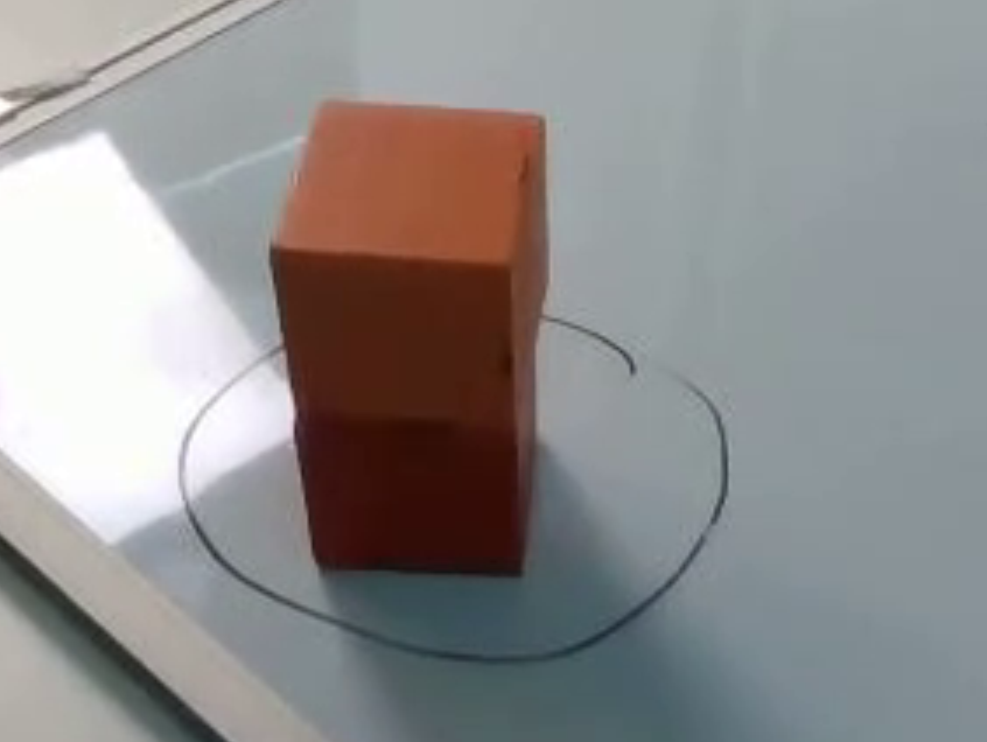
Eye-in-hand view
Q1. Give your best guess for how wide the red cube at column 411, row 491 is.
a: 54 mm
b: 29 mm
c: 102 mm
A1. a

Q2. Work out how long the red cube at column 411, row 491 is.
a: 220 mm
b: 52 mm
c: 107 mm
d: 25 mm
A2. c

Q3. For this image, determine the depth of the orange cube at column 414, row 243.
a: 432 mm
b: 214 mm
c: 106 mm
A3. a

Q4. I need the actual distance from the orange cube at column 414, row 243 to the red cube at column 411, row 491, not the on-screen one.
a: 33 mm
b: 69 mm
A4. b

